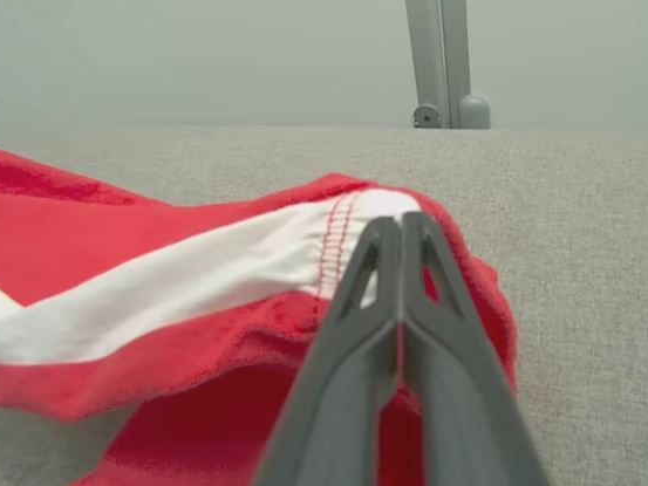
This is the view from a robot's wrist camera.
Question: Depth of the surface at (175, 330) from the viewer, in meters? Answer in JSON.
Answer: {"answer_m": 0.14}

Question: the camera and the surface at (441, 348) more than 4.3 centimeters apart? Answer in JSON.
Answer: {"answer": true}

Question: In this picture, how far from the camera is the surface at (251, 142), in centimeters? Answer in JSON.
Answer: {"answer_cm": 46}

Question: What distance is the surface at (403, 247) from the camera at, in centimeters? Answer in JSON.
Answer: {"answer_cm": 9}

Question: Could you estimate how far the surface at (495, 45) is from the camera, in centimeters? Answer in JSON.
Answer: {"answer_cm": 67}

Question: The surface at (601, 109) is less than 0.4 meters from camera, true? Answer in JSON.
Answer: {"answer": false}

